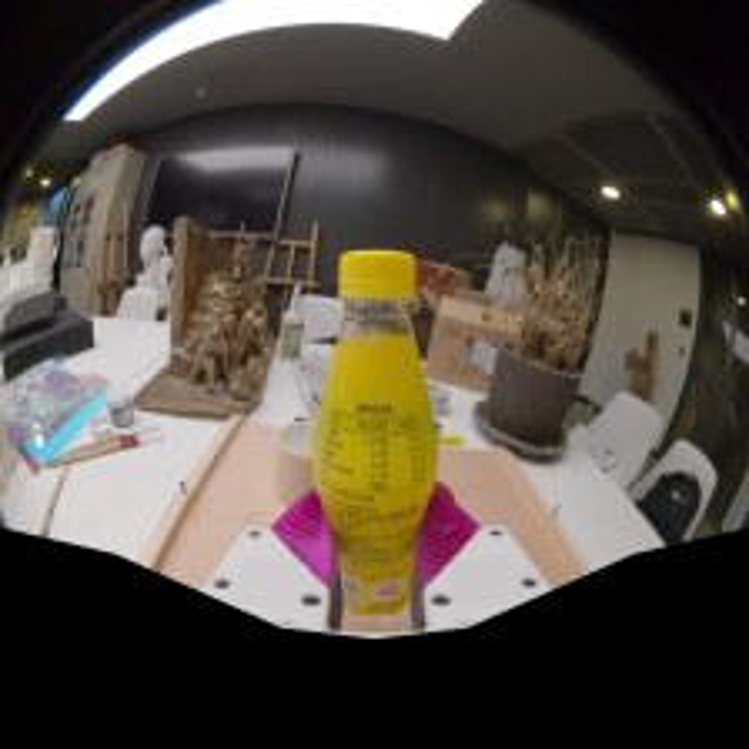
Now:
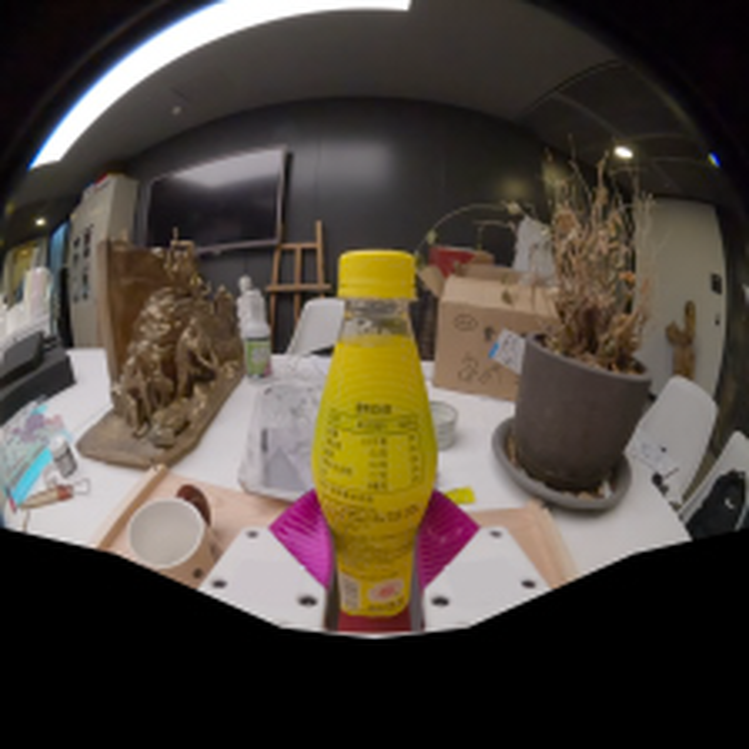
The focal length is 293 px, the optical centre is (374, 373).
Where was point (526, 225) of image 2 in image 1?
[503, 251]
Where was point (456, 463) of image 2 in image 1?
[446, 424]
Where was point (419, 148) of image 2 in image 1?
[418, 166]
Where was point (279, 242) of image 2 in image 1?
[276, 237]
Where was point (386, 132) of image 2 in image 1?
[390, 146]
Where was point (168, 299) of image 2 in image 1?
[231, 281]
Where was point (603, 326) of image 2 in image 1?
[549, 343]
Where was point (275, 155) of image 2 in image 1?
[286, 152]
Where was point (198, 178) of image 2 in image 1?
[208, 163]
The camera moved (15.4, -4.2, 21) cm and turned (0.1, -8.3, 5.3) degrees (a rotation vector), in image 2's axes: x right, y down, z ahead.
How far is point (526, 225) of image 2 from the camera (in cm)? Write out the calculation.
In image 1: (503, 251)
Lens distortion: too large to triangulate
Estimated depth ≈ 172.6 cm
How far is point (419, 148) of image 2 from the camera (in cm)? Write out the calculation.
In image 1: (418, 166)
Lens distortion: too large to triangulate
Estimated depth ≈ 190.1 cm
